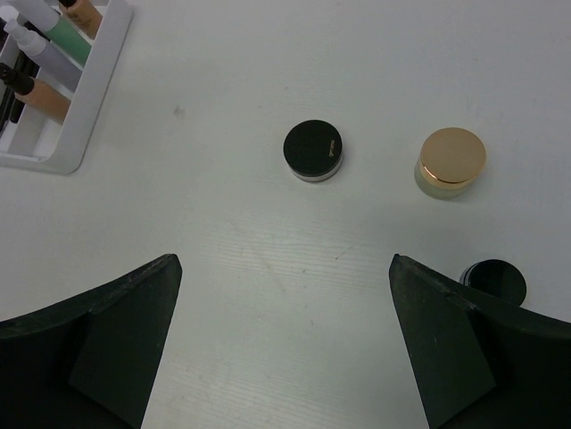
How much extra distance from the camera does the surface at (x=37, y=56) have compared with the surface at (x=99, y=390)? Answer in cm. Roughly 32.9cm.
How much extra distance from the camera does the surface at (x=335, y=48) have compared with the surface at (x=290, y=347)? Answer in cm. Roughly 7.7cm.
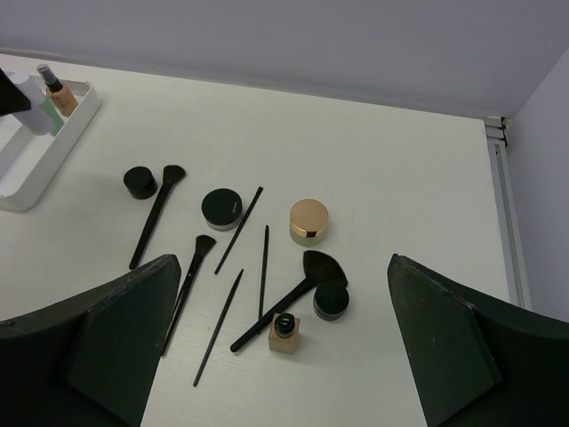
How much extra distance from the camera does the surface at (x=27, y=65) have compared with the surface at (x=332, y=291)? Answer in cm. Roughly 28.9cm.
